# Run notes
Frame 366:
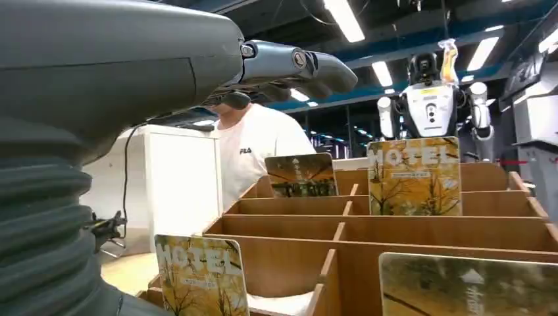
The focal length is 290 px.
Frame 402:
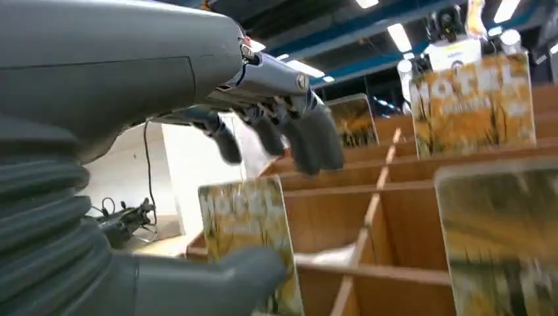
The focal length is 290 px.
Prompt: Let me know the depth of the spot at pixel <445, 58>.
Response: 75.3in.

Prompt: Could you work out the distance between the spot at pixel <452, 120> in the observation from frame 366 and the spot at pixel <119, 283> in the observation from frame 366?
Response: 85.4in.

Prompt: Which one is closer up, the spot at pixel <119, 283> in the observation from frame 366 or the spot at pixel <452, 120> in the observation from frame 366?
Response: The spot at pixel <119, 283> in the observation from frame 366.

